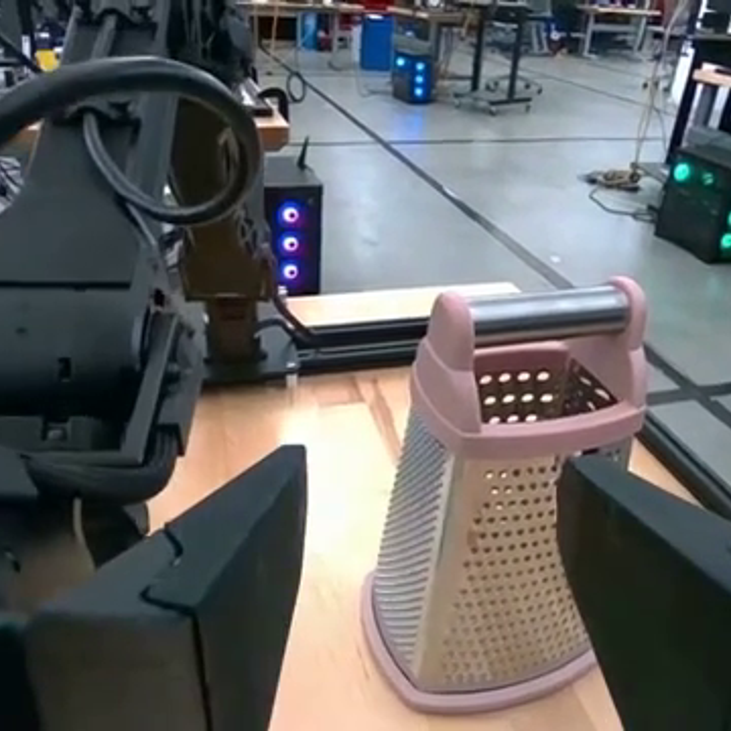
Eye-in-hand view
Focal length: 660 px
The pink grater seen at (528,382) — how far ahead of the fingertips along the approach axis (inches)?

~9.8 inches

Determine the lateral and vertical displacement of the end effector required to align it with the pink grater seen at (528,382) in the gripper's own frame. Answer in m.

Right 0.076 meters, then down 0.087 meters

